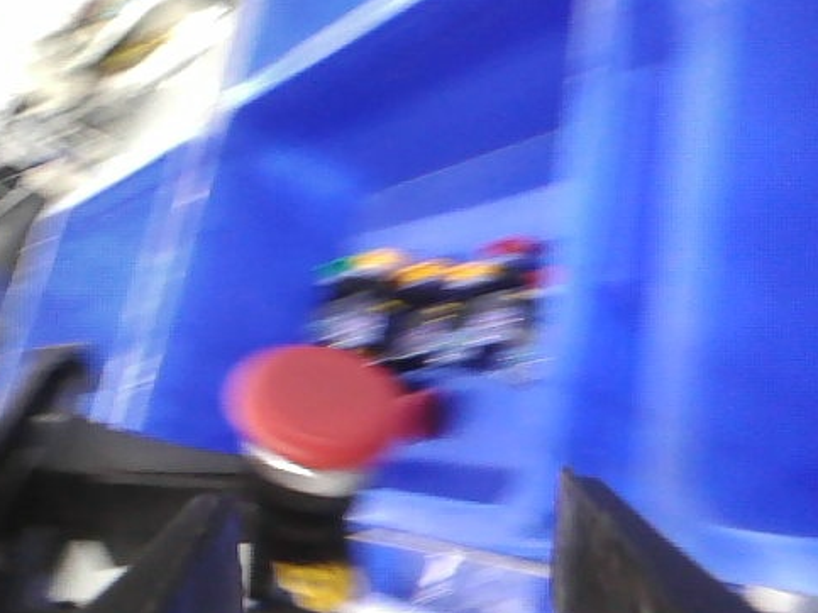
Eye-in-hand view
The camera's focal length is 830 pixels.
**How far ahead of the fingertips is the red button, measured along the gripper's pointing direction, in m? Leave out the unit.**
0.056

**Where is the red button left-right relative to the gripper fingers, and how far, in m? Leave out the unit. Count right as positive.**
-0.015

